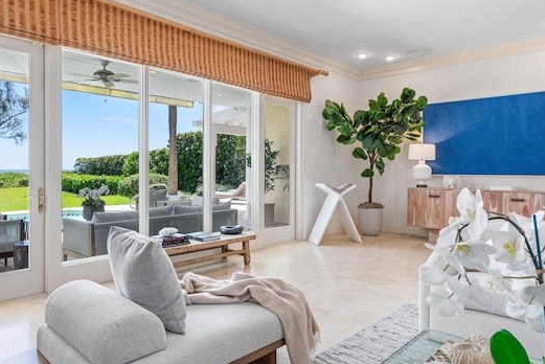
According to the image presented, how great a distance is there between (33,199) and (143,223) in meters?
1.13

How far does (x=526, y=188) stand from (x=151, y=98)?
518 cm

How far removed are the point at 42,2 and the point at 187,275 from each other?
8.60ft

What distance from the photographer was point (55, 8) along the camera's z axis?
324cm

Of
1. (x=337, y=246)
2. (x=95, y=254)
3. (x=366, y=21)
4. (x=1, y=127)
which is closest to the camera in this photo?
(x=1, y=127)

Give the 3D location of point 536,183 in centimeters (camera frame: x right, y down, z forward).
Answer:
(365, 2, 541)

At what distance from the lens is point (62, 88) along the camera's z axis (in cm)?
352

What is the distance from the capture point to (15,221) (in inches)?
130

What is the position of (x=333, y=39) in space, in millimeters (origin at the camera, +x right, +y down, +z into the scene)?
(845, -1992, 5376)

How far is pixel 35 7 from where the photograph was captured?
10.2ft

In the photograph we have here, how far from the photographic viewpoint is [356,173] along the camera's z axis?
7196 mm

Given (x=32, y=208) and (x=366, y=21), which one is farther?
(x=366, y=21)

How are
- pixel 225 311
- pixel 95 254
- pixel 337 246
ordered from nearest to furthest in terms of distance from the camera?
pixel 225 311
pixel 95 254
pixel 337 246

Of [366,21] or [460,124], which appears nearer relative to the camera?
[366,21]

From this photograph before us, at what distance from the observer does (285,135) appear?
19.5 feet

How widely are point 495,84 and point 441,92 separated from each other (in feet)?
2.47

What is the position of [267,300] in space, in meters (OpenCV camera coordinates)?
(-0.03, 0.63, 2.06)

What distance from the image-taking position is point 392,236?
6468mm

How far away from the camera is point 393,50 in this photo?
19.3 feet

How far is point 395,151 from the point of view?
613 centimetres

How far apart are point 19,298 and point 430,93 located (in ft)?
20.2

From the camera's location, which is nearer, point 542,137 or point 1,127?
point 1,127

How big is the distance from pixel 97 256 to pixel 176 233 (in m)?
0.81
